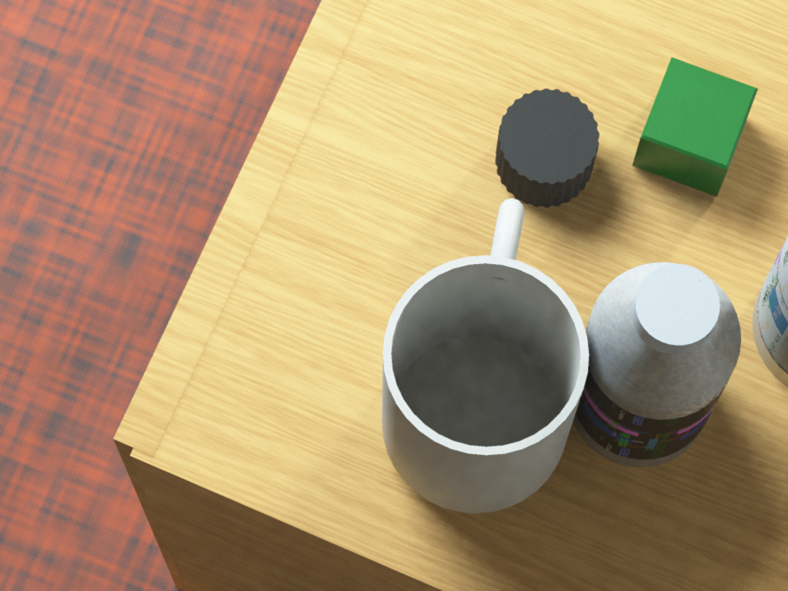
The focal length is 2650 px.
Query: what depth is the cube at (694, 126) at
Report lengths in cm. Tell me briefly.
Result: Depth: 107.1 cm.
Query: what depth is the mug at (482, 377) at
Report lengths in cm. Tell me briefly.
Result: Depth: 107.6 cm.
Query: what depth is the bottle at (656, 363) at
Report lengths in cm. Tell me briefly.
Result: Depth: 95.8 cm.
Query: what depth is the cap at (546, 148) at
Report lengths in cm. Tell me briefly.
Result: Depth: 107.4 cm.
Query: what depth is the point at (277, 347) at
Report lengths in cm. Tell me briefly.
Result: Depth: 108.3 cm.
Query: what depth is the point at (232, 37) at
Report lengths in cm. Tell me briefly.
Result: Depth: 150.6 cm.
